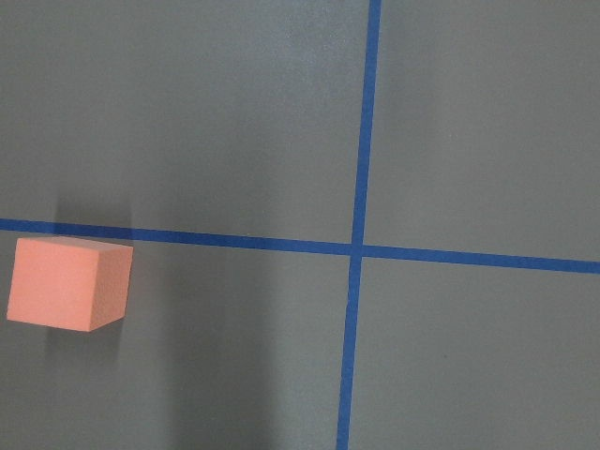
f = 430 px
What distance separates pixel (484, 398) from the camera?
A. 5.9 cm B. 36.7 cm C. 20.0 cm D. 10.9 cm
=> B
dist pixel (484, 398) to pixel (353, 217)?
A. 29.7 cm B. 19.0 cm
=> B
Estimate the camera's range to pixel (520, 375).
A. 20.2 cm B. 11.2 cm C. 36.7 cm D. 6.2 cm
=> C
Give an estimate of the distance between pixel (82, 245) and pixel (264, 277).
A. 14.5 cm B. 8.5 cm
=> A
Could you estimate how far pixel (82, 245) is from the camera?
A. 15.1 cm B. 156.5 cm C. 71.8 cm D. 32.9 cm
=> D
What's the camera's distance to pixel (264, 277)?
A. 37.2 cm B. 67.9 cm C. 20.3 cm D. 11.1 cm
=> A
